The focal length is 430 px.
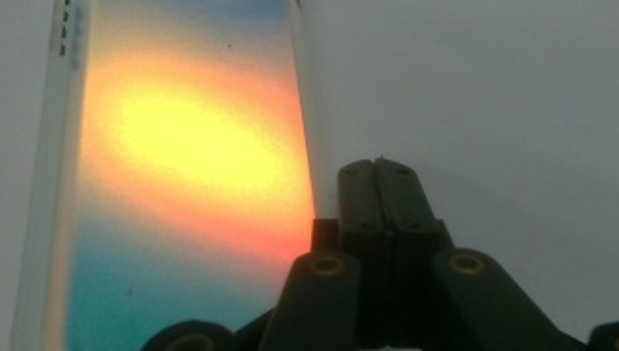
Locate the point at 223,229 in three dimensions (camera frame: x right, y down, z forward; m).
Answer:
(-0.021, 0.013, 0.106)

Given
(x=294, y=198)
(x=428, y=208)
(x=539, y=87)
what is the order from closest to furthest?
(x=428, y=208) → (x=294, y=198) → (x=539, y=87)

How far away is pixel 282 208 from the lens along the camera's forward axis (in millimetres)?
111

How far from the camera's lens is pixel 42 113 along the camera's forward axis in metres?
0.142

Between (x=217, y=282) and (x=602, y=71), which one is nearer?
(x=217, y=282)

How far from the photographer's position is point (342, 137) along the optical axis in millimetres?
135

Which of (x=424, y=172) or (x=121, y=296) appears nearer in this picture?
(x=121, y=296)

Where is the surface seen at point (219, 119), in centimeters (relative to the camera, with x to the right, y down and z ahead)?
(-2.9, -1.8, 14.0)

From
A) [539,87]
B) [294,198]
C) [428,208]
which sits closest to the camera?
[428,208]

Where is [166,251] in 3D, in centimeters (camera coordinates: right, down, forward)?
(-3.4, 1.8, 10.4)

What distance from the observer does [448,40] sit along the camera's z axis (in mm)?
146

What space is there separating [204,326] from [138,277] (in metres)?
0.046

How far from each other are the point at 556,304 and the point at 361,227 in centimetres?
7.4

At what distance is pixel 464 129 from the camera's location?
13.4cm

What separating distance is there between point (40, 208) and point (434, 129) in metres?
0.122

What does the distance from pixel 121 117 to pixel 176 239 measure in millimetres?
57

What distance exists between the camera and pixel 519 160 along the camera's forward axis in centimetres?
13.0

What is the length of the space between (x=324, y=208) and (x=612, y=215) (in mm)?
88

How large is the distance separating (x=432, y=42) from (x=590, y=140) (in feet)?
0.198

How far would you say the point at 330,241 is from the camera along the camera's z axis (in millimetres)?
85

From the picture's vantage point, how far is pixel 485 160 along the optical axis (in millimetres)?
130

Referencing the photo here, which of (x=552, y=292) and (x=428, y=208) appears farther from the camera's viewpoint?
(x=552, y=292)

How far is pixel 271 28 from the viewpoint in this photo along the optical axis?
15.0cm
